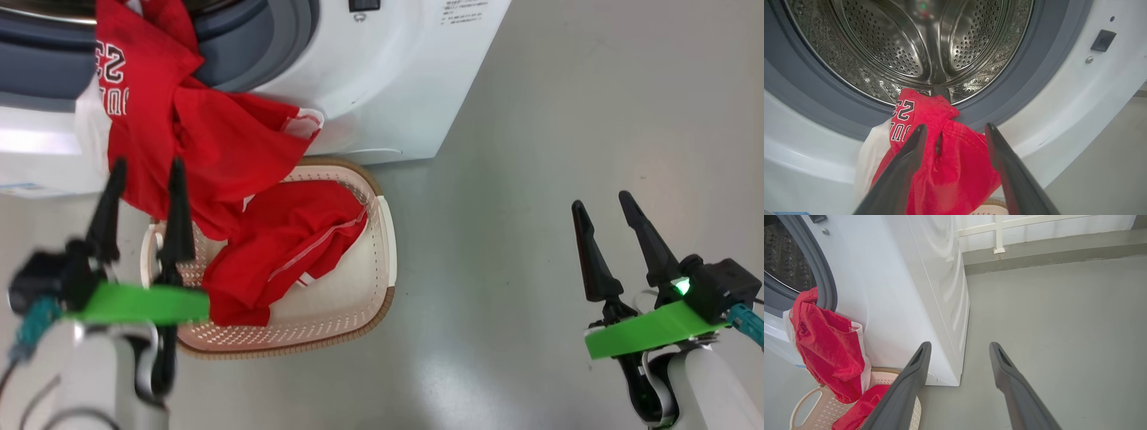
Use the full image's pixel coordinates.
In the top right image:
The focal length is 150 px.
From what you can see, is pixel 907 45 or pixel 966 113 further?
pixel 907 45

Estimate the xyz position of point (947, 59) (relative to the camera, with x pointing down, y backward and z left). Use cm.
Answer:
(-19.2, -50.5, 2.8)

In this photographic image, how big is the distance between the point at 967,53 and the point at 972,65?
0.153 ft

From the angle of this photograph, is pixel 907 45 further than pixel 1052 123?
Yes

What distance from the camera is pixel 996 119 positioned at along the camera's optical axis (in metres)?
0.226

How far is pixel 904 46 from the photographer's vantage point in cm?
45.9

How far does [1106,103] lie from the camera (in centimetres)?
19.1

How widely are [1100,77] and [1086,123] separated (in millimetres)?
75

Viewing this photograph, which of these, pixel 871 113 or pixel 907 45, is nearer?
pixel 871 113

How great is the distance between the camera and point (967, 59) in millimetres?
513

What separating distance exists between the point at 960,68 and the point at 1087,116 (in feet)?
1.313

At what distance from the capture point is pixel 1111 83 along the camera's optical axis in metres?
0.174

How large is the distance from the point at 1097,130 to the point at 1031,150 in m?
0.101

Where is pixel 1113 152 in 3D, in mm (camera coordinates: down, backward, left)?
(68, -238, -275)

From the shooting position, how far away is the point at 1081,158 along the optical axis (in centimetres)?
25.0

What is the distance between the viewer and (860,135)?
21.9 cm

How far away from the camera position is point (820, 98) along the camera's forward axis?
18.6cm
